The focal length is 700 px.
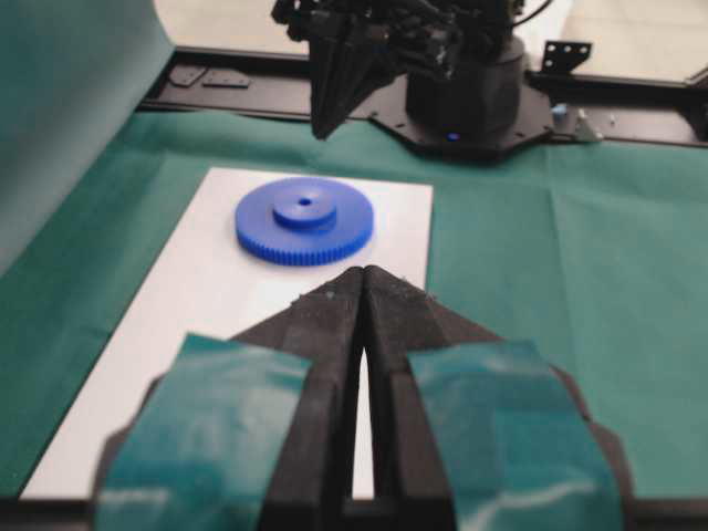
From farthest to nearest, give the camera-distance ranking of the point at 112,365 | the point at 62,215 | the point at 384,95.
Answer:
the point at 384,95 > the point at 62,215 > the point at 112,365

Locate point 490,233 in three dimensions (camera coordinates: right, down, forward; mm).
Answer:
(123, -22, 585)

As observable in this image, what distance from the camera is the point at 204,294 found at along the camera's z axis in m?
0.514

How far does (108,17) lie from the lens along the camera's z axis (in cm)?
74.4

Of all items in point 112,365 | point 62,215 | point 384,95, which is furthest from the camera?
point 384,95

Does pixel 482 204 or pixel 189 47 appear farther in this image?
pixel 189 47

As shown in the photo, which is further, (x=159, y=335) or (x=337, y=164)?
(x=337, y=164)

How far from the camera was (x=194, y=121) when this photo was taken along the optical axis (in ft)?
2.385

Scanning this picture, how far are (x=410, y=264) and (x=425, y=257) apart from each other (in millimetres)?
16

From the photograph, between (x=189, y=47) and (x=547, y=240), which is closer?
(x=547, y=240)

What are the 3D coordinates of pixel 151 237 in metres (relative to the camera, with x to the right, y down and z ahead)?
(-0.155, -0.019, 0.573)

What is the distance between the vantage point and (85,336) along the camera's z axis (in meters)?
0.477

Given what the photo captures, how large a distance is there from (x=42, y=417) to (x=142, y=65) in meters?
0.492

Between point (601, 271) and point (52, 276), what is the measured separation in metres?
0.420

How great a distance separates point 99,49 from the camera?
0.712m

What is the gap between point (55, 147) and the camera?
609mm

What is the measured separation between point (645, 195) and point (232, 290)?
386 mm

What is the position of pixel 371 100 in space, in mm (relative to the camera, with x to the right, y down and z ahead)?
(32, -174, 762)

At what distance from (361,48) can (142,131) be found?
1.104 feet

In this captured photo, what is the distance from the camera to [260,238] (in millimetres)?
551

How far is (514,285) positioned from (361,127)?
0.910ft

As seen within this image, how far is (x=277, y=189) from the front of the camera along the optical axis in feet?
1.990

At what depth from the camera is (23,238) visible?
553 mm
